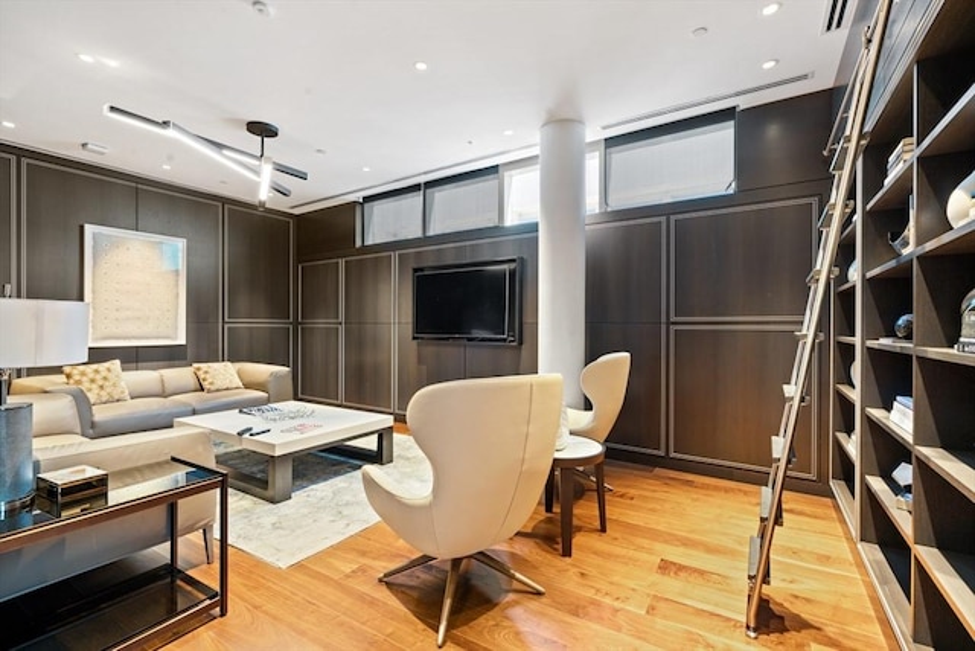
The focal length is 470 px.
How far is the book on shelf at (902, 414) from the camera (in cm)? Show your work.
Edge pixels: (900, 401), (901, 428)
Actual size ~ 11.7 cm
Size in pixels = sqrt((901 - 900)**2 + (428 - 401)**2) = 27 px
Distance = focal length * actual size / size in pixels = 470 * 11.7 / 27 = 203.7 cm
